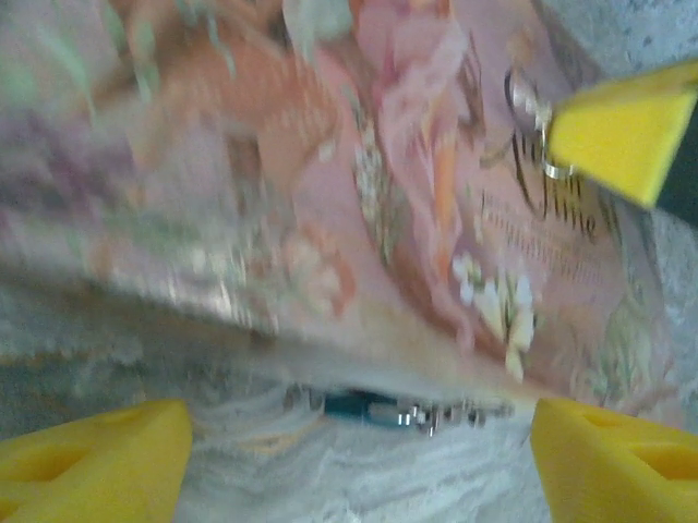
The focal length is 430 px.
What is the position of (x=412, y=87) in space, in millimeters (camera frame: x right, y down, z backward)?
(16, -47, -115)

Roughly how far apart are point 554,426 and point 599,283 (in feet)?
0.310

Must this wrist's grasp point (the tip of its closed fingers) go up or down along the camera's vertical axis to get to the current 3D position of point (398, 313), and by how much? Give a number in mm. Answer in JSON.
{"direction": "up", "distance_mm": 24}

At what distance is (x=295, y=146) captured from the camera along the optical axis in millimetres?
87

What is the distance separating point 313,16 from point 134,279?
7.3cm

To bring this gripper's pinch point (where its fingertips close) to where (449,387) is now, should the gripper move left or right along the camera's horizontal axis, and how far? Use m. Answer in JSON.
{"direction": "right", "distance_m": 0.021}

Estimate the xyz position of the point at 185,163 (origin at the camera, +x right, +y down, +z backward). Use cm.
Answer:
(-2.8, -1.6, -7.1)

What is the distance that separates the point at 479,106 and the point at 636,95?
4.8 cm

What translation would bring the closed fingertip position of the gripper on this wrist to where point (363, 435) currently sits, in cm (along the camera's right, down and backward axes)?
(0.3, 3.9, -8.9)

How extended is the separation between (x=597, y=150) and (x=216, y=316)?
13.0 cm

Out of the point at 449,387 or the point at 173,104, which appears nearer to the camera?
the point at 173,104

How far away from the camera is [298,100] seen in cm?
9.0

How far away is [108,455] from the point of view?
0.217ft

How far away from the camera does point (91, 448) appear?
0.226ft

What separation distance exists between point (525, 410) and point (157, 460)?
0.093 m

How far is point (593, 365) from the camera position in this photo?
141 mm

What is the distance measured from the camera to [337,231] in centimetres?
8.8

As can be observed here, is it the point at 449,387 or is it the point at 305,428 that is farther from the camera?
the point at 305,428

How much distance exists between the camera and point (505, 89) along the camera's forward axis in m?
0.147

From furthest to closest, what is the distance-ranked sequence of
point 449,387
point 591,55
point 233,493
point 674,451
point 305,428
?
point 591,55
point 305,428
point 233,493
point 449,387
point 674,451

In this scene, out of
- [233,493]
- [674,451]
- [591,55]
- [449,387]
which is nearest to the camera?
[674,451]

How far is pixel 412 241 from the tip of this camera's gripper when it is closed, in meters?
0.043

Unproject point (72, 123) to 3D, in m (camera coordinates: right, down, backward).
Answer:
(-0.041, -0.020, -0.062)

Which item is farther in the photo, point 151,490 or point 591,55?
point 591,55

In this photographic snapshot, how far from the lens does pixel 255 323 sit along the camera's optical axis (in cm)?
7.3

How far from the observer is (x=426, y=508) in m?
0.193

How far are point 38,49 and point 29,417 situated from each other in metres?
0.104
